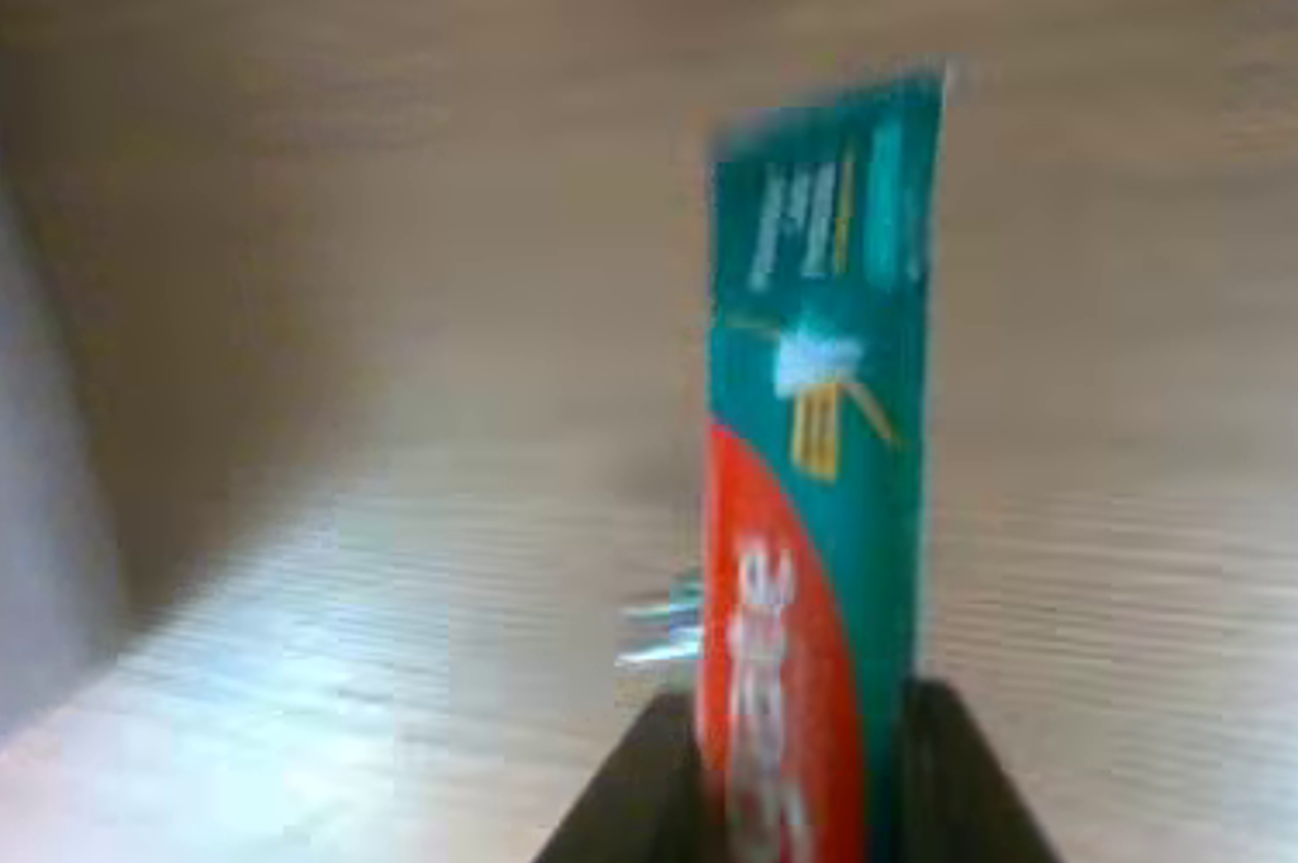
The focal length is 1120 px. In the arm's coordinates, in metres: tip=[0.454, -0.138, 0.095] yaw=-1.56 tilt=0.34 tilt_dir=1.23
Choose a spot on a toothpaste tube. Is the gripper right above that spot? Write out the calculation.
Toothpaste tube: pixel (854, 405)
Spot straight below the gripper: (967, 363)
Gap right in the picture ~ 0.008 m (measured parallel to the ground, though from here the point appears left of the landing spot)
Gap up in the picture ~ 0.037 m (measured parallel to the ground, though from here the point appears below the landing spot)
Picture right, in the arm's axes = (cos(yaw), sin(yaw)) = (cos(-1.56), sin(-1.56)) = (0.011, -1.000)
Picture up, in the arm's axes = (-sin(yaw), cos(yaw)) = (1.000, 0.011)
Move = gap right * picture right + gap up * picture up = 0.008 * (0.011, -1.000) + 0.037 * (1.000, 0.011) = (0.037, -0.008) m
Goal = tip + move = (0.454, -0.138) + (0.037, -0.008) = (0.491, -0.146) m
Length of the move = sqrt(0.037**2 + (-0.008)**2) = 0.038 m
Lined up (within 0.02 m)? 0.038 >= 0.02, so no
